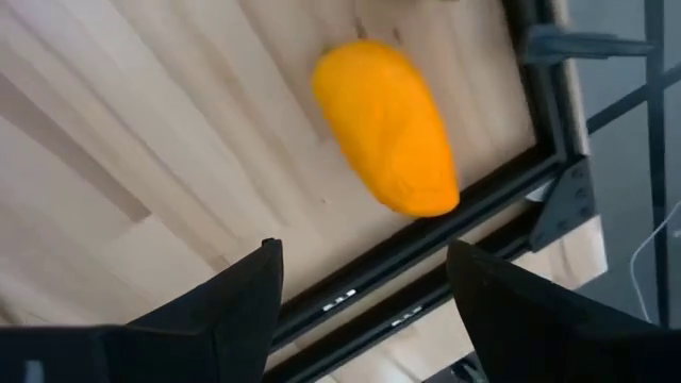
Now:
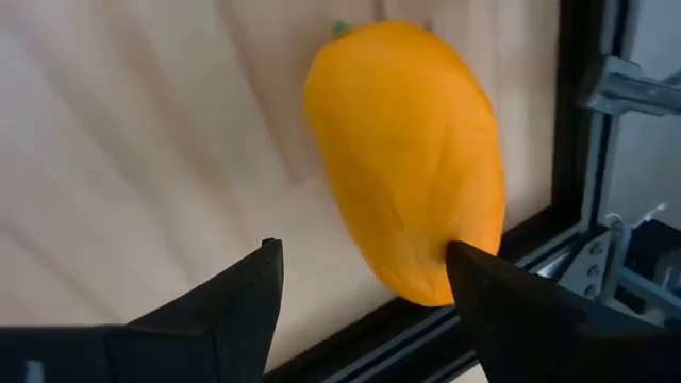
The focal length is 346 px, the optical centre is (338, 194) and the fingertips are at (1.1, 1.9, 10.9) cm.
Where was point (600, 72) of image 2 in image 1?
[526, 38]
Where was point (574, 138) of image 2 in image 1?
[535, 89]
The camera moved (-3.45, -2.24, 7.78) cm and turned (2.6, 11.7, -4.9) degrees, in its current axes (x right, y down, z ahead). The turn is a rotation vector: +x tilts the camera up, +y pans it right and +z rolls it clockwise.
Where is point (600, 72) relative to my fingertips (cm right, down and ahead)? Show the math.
Same point in image 1: (526, 38)
Lens distortion: small
With the camera's turn undone = (526, 38) rotated by (-2.6, -11.7, 4.9) degrees = (451, 81)
Shift in x = 451 - 600 = -149 px
Pixels from centre = 451 - 338 = 113 px
Depth = (focal length × move right - pixels from centre × move ahead) / shift = (346 × (-3.45) - 113 × 7.78) / (-149) = (-1193.7 - 879.14) / (-149) = -2072.84 / (-149) = 13.9 cm
Right of the camera ≈ 10.7 cm
Down from the camera ≈ -5.0 cm
From the fingertips = (right, down, depth) - fingertips = (10.7, -5.0, 13.9) - (1.1, 1.9, 10.9) = (9.6, -6.9, 3.0) cm
Between the fingers? no
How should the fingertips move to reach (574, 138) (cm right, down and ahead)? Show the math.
Same point in image 1: (535, 89)
Lens distortion: small
With the camera's turn undone = (535, 89) rotated by (-2.6, -11.7, 4.9) degrees = (455, 127)
Shift in x = 455 - 574 = -119 px
Pixels from centre = 455 - 338 = 117 px
Depth = (focal length × move right - pixels from centre × move ahead) / shift = (346 × (-3.45) - 117 × 7.78) / (-119) = (-1193.7 - 910.26) / (-119) = -2103.96 / (-119) = 17.7 cm
Right of the camera = (x - centre x) × depth / focal length = (574 - 338) × 17.7 / 346 = 12.1 cm
Down from the camera = (y - centre y) × depth / focal length = (138 - 194) × 17.7 / 346 = -2.9 cm
From the fingertips = (right, down, depth) - fingertips = (12.1, -2.9, 17.7) - (1.1, 1.9, 10.9) = (11.0, -4.8, 6.8) cm
Between the fingers? no
